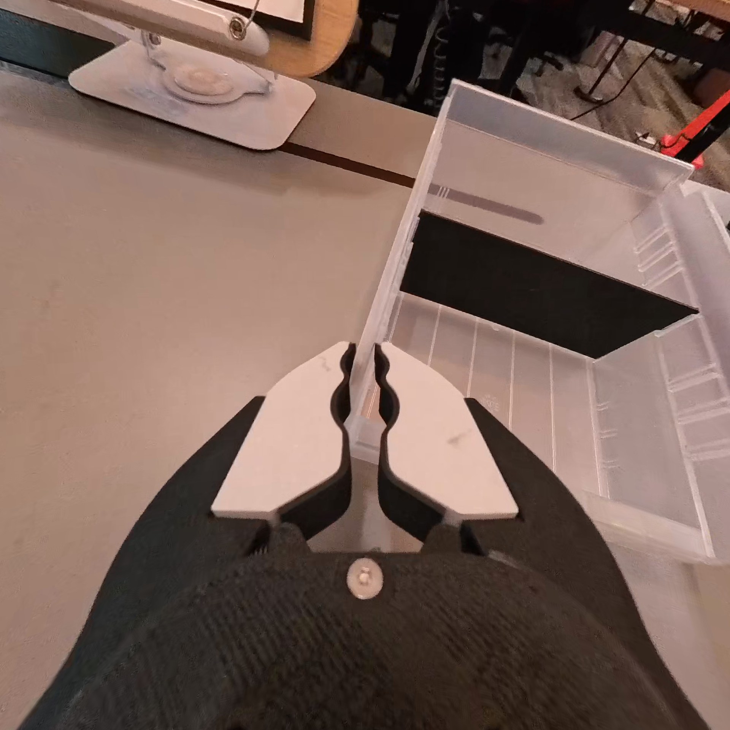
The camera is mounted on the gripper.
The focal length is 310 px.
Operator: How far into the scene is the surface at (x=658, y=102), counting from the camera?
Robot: 2.765m
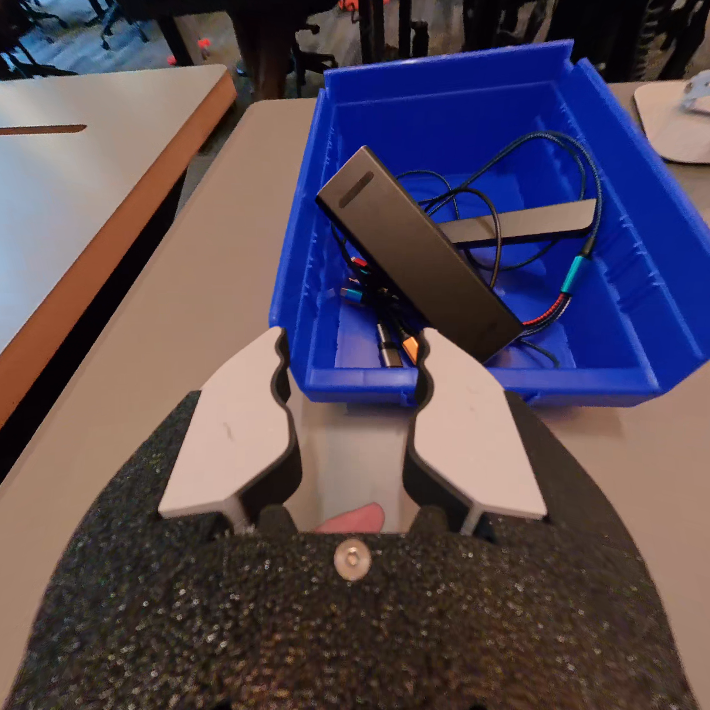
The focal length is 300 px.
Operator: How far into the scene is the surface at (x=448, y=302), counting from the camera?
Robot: 0.205m
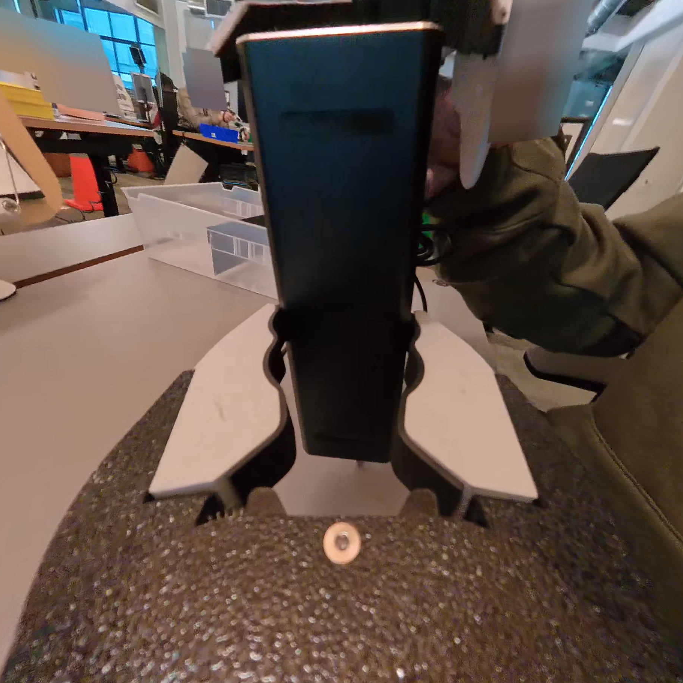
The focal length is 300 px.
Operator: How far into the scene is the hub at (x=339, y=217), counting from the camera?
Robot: 0.093m
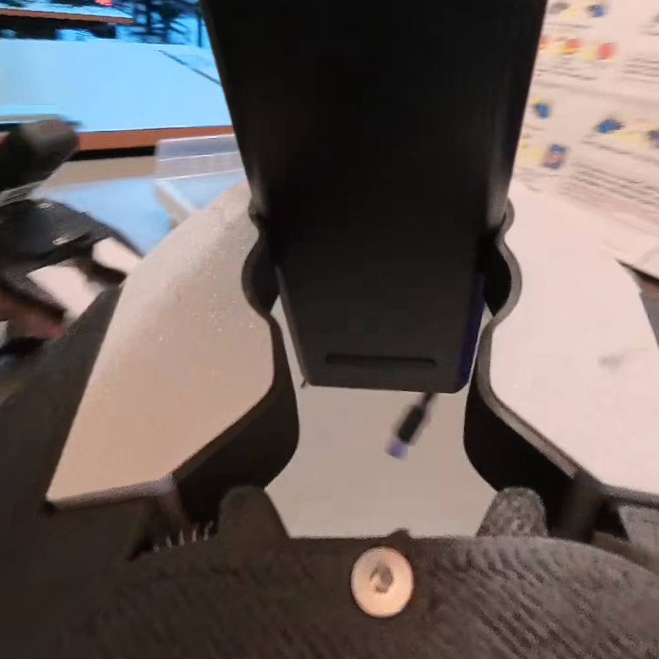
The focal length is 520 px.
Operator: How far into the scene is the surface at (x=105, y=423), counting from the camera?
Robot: 0.076m
